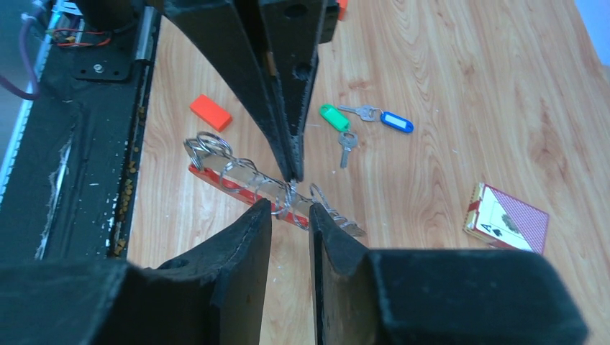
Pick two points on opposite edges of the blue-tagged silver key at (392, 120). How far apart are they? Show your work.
Actual size ~ 4.8 cm
Opposite edges: (381, 115), (413, 129)
Size in pixels = sqrt((413 - 381)**2 + (129 - 115)**2) = 35 px
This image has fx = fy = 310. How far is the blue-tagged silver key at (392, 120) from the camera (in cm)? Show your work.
Depth = focal length * actual size / size in pixels = 310 * 4.8 / 35 = 42.5 cm
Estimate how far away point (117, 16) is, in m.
0.402
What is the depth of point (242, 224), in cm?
11.3
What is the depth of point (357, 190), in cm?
39.0
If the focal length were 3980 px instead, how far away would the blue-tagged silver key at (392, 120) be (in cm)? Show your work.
Depth = focal length * actual size / size in pixels = 3980 * 4.8 / 35 = 545.8 cm
